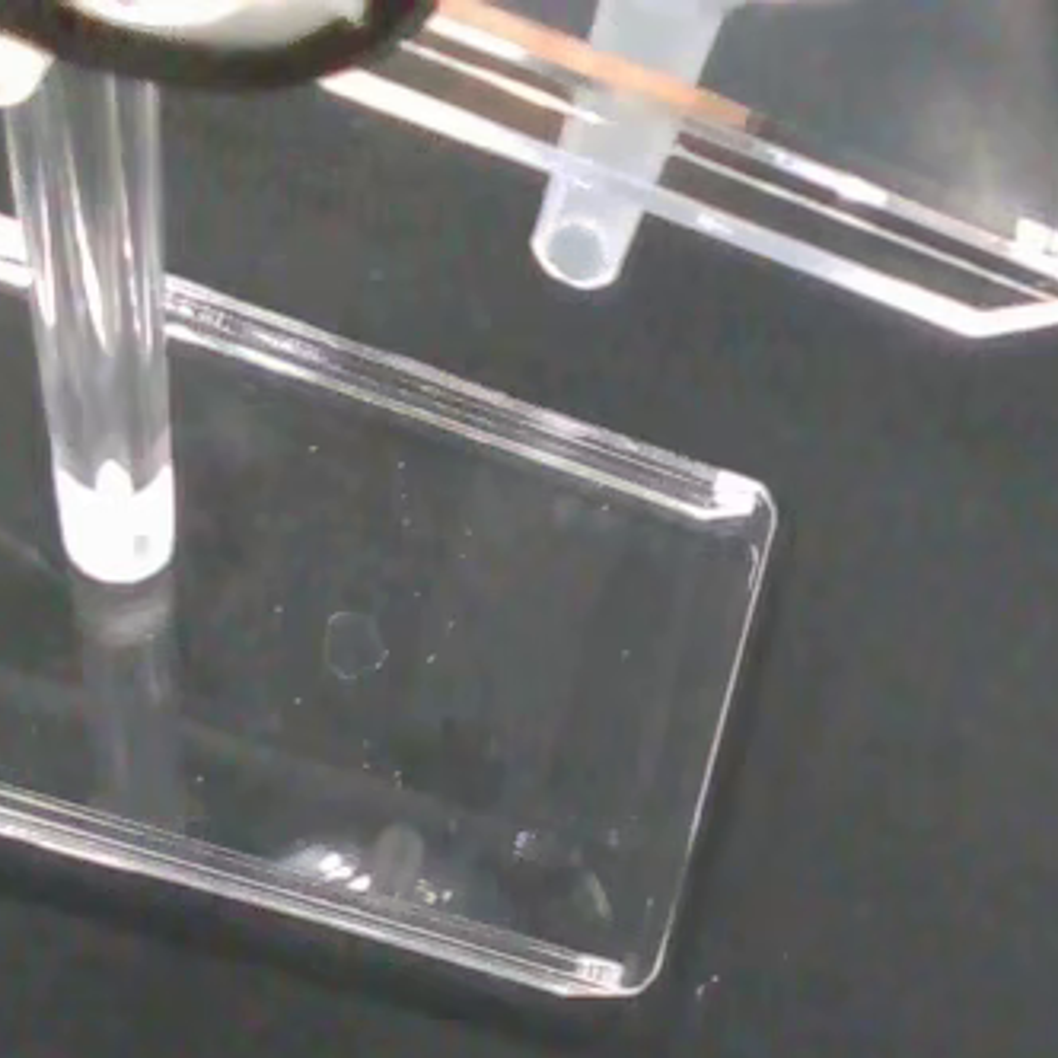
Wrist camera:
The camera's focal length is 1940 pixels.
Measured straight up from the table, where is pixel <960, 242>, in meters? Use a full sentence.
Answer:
Measured up from the table, pixel <960, 242> is at 0.185 m.
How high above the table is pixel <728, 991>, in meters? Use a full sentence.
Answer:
Measured up from the table, pixel <728, 991> is at 0.000 m.
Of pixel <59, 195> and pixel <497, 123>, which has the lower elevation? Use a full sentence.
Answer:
Of pixel <59, 195> and pixel <497, 123>, pixel <59, 195> is lower.
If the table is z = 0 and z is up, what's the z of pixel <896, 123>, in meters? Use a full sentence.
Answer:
Measured up from the table, pixel <896, 123> is at 0.186 m.
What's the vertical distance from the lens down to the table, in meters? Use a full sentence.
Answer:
The camera is 0.300 m above the table.
